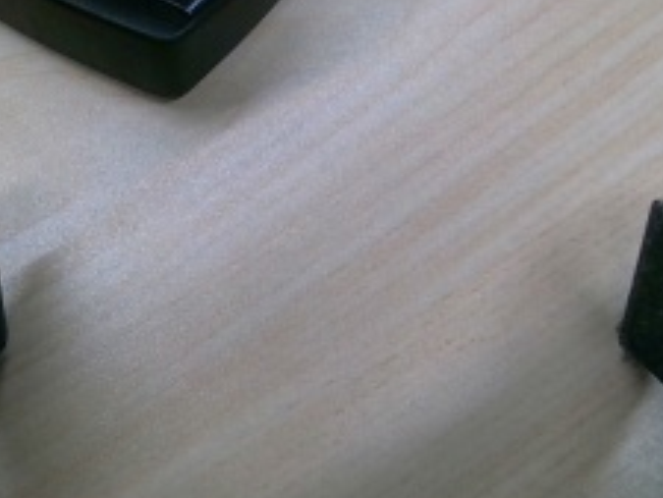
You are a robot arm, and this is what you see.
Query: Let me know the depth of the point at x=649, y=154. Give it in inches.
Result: 4.4 in.
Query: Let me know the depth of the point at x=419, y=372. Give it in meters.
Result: 0.096 m.
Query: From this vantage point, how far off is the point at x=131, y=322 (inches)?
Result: 3.7 in.
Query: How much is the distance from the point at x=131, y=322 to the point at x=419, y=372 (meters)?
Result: 0.043 m.
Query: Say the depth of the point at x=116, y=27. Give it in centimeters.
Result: 9.1 cm.
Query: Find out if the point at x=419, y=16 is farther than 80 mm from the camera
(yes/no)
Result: Yes.
